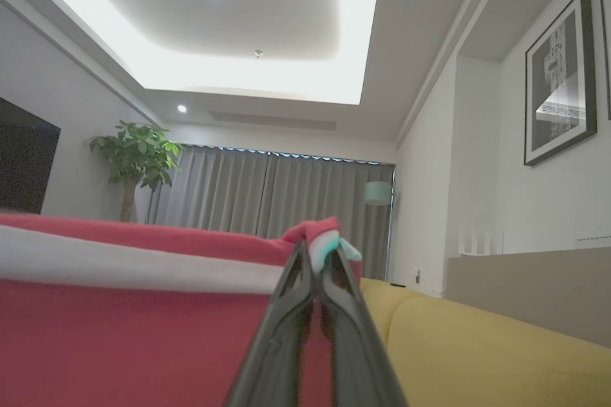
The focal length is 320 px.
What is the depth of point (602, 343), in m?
0.711
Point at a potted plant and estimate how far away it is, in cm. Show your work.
Location: (136, 152)
Edges: (109, 179), (179, 149)
Size in pixels = sqrt((179 - 109)^2 + (179 - 149)^2) = 76 px
Real size: about 75.3 cm
Distance from the camera = focal length * real size / size in pixels = 320 * 75.3 / 76 = 317.1 cm
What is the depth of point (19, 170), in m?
2.207
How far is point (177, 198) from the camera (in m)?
3.932
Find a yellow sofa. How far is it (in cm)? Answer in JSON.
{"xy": [514, 351], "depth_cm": 60.3}
